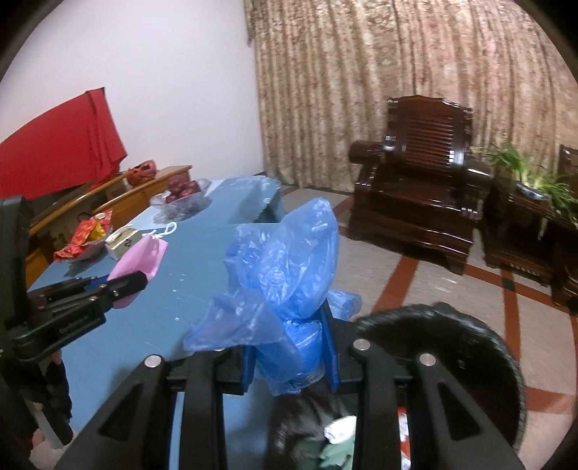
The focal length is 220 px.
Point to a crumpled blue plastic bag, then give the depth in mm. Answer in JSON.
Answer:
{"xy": [285, 268], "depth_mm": 105}

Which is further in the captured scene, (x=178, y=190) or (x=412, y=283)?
(x=412, y=283)

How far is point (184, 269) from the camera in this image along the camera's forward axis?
480 millimetres

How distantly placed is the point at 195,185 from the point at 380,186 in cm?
104.3

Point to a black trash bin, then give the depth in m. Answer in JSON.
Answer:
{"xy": [451, 336], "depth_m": 0.239}

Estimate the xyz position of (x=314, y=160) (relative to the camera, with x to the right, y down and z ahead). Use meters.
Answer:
(0.271, -0.921, 2.248)

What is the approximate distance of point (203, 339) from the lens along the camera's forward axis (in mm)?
73

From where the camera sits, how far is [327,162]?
7.147ft

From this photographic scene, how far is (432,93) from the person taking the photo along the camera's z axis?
1.15 metres

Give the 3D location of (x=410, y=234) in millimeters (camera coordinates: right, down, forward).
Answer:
(699, -68, 1138)

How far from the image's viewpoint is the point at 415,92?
1.24m

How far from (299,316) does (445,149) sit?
1757 mm

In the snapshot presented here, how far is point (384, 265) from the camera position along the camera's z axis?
1.18 m

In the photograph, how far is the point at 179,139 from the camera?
5.484ft

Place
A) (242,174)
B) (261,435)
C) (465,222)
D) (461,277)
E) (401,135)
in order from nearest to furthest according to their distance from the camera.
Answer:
1. (261,435)
2. (465,222)
3. (461,277)
4. (401,135)
5. (242,174)

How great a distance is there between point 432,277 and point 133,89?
2.52m

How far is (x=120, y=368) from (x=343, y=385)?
39.5 centimetres

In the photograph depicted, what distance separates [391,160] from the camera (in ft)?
4.87

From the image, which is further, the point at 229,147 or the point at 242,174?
the point at 242,174
